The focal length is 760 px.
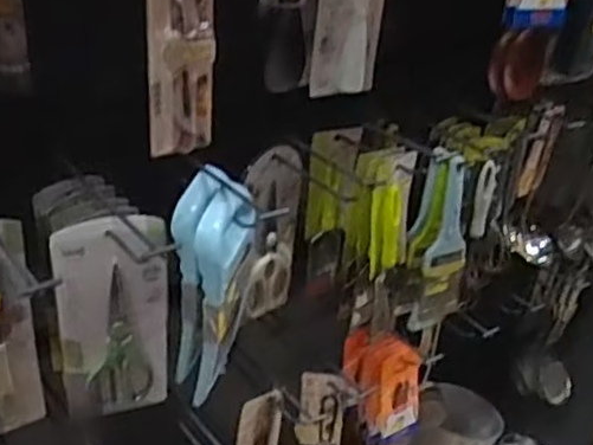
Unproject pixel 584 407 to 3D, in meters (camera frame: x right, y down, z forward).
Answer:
(0.619, 0.398, 1.580)

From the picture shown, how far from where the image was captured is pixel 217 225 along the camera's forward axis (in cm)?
79.0

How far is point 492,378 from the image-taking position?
1.700 metres

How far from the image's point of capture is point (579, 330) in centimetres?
154.4

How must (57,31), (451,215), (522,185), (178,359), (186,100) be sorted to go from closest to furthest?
(186,100) → (57,31) → (178,359) → (451,215) → (522,185)

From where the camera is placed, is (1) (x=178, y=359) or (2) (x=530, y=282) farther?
(2) (x=530, y=282)

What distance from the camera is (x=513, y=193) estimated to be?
3.932 feet

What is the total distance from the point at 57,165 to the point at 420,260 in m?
0.502

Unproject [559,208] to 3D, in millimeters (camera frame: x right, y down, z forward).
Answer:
(492, -23, 1413)

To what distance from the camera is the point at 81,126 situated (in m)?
0.847

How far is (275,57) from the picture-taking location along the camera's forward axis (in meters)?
0.863

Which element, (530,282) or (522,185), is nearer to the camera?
(522,185)

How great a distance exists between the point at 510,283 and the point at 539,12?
25.70 inches

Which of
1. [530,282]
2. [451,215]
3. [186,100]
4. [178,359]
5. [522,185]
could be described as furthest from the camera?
[530,282]

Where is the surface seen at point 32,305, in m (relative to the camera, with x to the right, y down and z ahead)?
(-0.293, 0.095, 0.847)

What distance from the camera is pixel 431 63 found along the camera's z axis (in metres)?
1.159

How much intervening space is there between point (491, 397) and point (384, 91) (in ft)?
2.783

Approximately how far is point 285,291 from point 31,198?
406mm

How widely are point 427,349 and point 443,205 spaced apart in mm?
459

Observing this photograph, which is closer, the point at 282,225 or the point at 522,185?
the point at 282,225

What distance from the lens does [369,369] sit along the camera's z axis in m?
1.168

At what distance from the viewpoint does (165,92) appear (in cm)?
69.6
